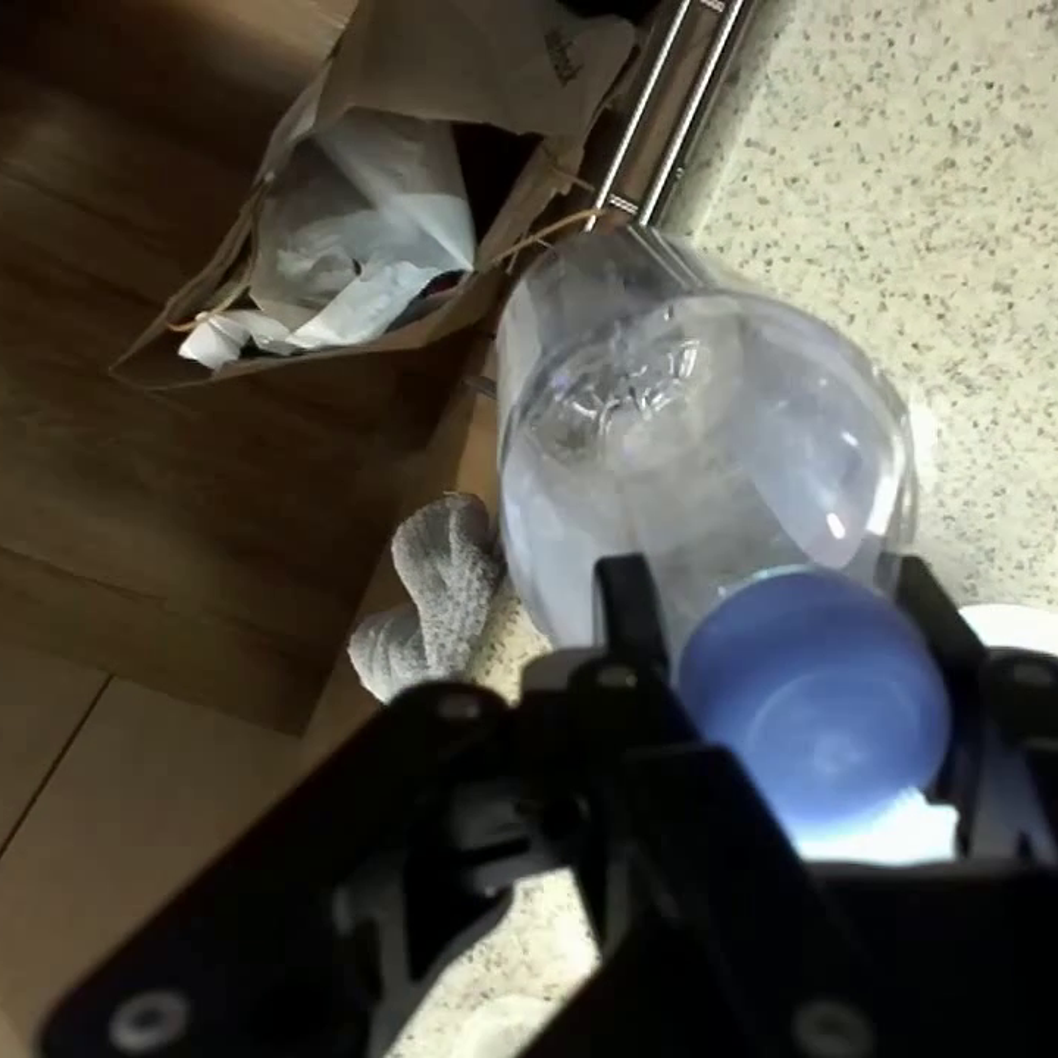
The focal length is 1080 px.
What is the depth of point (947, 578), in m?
0.505
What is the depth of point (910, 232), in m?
0.469
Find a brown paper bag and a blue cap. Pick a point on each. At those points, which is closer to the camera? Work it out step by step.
Brown paper bag: pixel (504, 63), depth: about 81.2 cm
Blue cap: pixel (811, 688), depth: about 13.5 cm
Compare the depths: 13.5 < 81.2
Closer to the camera: blue cap
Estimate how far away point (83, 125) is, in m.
1.144
